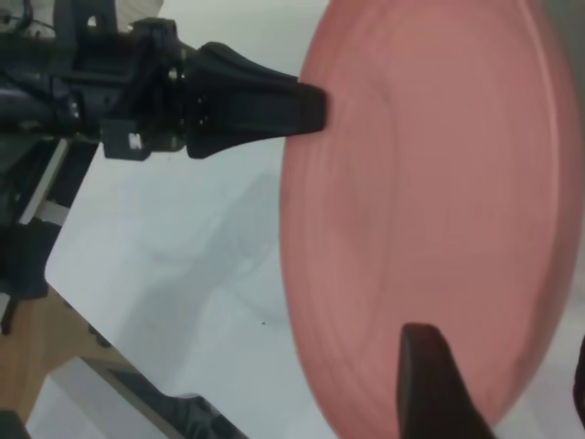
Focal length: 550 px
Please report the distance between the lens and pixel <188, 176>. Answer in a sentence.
Its depth is about 648 mm.

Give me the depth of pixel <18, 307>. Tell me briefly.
Maybe 2685 mm.

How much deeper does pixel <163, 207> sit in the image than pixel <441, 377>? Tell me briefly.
567 mm behind.

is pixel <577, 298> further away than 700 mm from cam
No

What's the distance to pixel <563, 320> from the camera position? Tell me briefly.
Approximately 329 mm.

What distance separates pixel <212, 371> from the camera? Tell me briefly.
About 515 mm.

